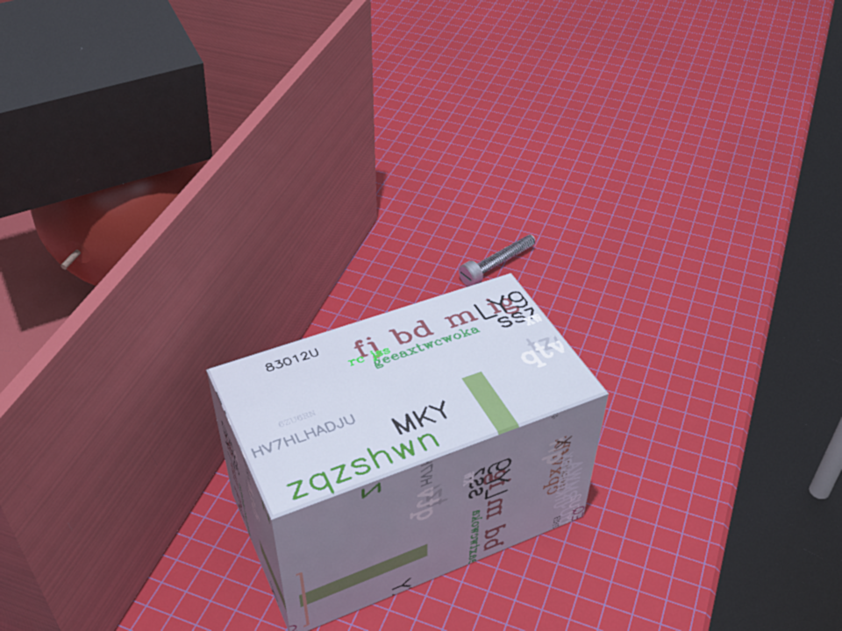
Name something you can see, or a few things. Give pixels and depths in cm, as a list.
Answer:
- box (406, 446): 31.1 cm

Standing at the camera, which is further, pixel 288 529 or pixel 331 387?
pixel 331 387

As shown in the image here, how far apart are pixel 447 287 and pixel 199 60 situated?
161mm

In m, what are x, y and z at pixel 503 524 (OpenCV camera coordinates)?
(0.029, 0.074, 0.354)

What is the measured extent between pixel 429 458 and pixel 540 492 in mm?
61

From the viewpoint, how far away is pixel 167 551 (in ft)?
1.197

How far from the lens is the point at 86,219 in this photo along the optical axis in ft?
1.332

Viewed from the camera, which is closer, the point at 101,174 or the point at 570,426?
the point at 570,426

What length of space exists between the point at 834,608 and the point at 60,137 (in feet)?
4.108

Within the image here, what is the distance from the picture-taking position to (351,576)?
1.087ft

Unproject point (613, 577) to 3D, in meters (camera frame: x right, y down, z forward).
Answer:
(0.069, 0.094, 0.359)

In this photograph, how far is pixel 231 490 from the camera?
0.385m

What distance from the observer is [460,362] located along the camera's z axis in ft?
1.106

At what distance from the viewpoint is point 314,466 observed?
305 millimetres

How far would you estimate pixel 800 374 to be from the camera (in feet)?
5.308

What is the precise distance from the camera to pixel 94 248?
413mm

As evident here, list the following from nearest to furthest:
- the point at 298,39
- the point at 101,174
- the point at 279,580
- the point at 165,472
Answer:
the point at 279,580 < the point at 165,472 < the point at 101,174 < the point at 298,39

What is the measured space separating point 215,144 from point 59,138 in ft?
0.474
